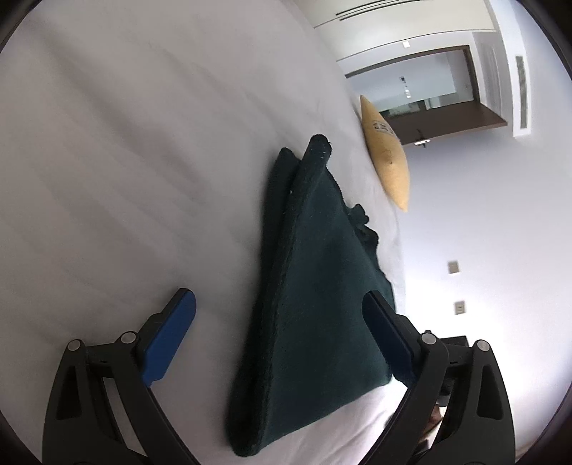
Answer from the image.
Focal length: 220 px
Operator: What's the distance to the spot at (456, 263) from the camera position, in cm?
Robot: around 156.7 cm
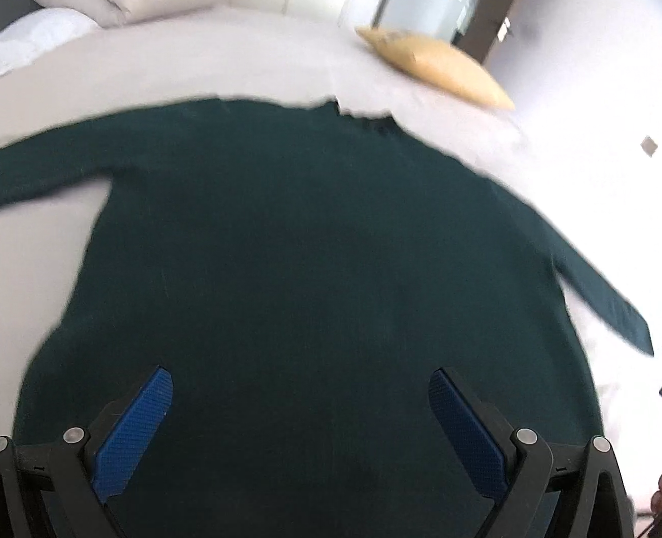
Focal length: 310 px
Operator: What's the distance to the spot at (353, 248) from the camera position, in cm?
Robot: around 29.3 cm
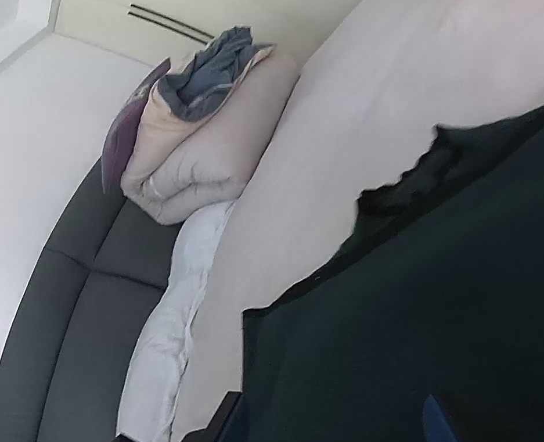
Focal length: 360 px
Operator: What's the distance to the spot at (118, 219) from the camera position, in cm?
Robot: around 153.4 cm
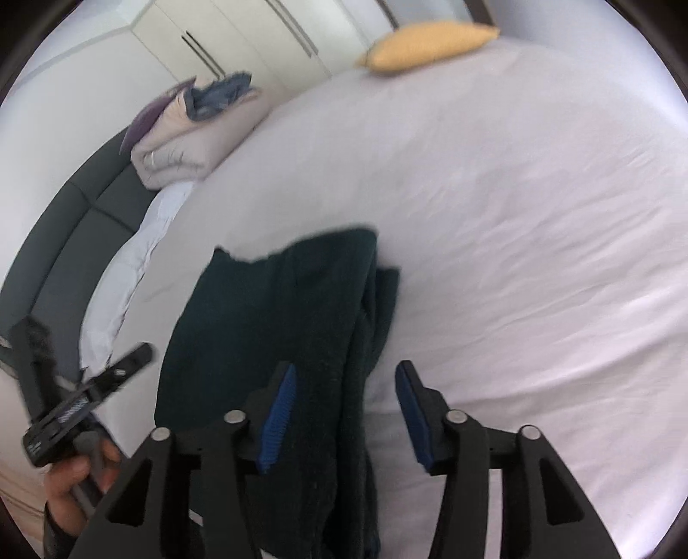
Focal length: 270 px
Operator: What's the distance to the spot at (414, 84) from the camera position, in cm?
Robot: around 45.9 cm
